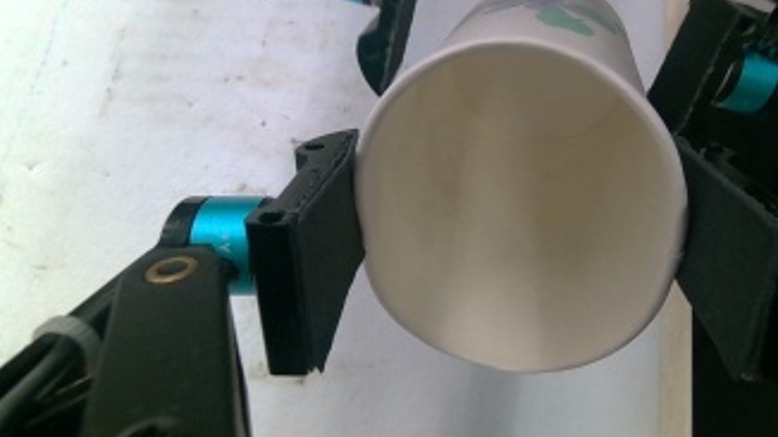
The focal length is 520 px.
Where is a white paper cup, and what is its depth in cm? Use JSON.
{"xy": [521, 187], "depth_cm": 14.6}
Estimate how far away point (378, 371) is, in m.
0.207
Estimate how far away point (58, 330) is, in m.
0.065
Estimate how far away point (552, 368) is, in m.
0.093
